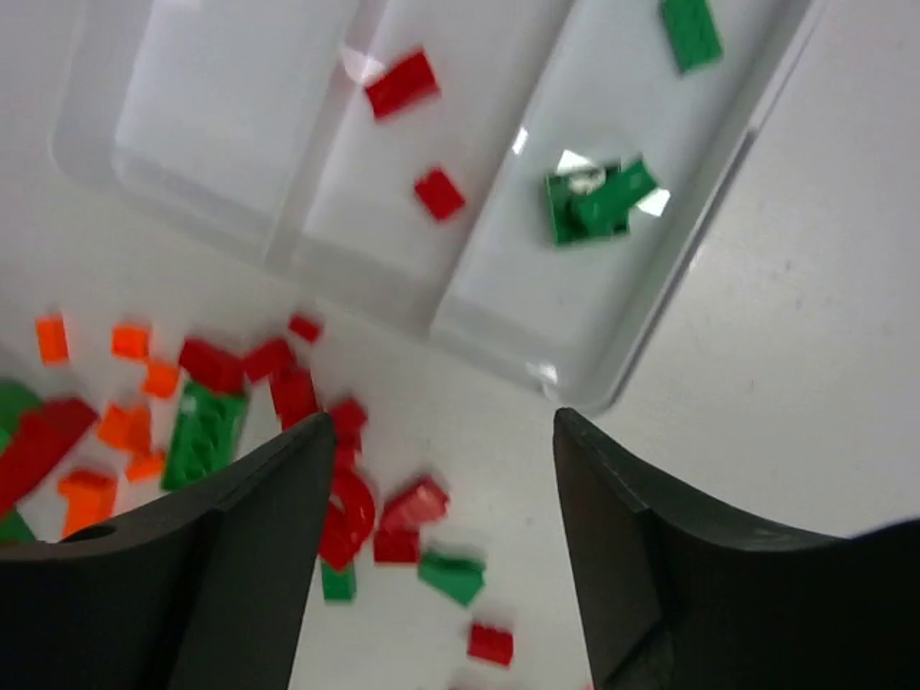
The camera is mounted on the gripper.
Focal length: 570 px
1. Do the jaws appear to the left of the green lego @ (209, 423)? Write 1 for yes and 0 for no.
0
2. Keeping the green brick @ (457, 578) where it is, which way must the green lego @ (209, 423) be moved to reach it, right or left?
right
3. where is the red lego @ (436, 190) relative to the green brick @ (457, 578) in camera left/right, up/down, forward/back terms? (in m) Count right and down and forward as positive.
(-0.01, -0.19, -0.04)
